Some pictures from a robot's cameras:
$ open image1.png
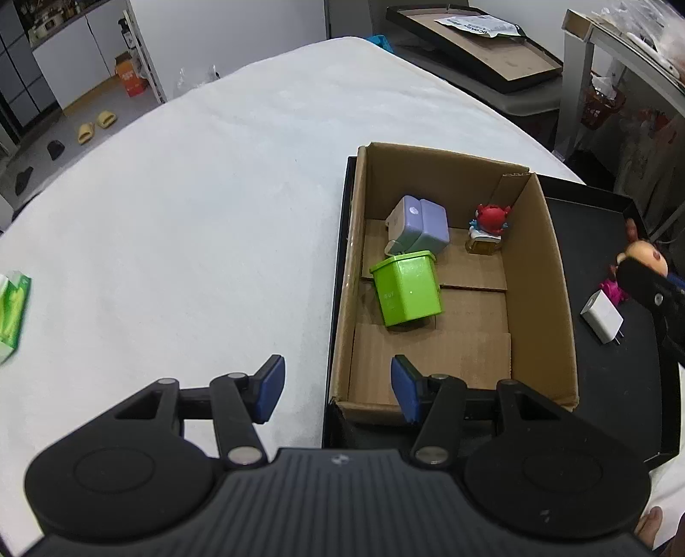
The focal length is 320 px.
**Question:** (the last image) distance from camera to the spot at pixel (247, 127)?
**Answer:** 40.7 centimetres

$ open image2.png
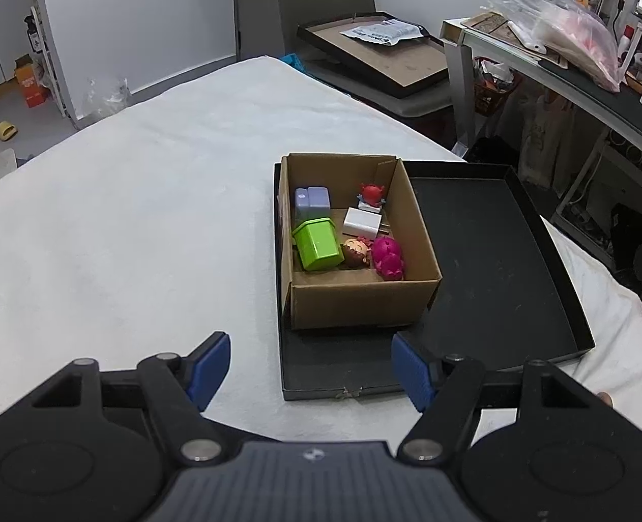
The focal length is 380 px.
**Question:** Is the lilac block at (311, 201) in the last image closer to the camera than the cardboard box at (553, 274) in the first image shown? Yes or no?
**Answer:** no

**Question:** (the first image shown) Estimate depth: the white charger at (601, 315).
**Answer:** 23.7 centimetres

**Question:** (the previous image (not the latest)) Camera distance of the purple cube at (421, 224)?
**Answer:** 24.6 centimetres

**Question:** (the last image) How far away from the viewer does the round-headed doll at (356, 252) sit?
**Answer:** 44.0 centimetres

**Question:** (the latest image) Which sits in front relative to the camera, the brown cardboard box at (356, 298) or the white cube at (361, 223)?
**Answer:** the brown cardboard box

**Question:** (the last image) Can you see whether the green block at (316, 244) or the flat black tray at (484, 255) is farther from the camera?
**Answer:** the flat black tray

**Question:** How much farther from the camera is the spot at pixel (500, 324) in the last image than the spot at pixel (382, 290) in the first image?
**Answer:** 19.1 centimetres

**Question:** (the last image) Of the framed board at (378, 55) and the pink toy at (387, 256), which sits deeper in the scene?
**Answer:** the framed board

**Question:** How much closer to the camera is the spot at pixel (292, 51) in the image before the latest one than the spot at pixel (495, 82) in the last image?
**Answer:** 27.1 centimetres

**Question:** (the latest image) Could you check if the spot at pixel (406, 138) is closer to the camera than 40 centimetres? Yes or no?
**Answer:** no

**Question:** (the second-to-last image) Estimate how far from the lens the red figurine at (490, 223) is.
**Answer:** 24.7 centimetres

